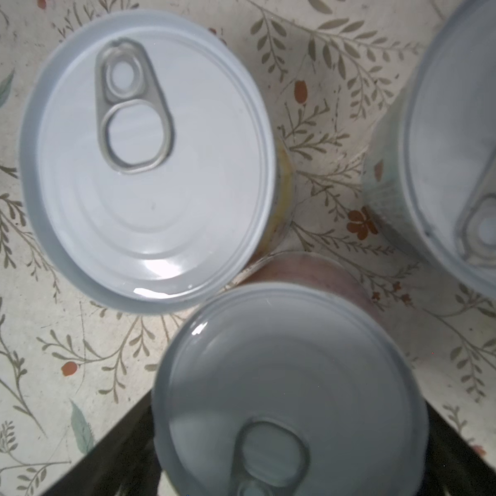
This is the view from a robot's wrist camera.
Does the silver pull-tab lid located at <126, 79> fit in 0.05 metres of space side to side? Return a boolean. True
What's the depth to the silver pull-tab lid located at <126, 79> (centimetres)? 7.5 centimetres.
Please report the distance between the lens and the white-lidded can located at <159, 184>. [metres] 0.076 metres.
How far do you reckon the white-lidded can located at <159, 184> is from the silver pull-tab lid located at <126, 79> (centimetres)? 2.8 centimetres.
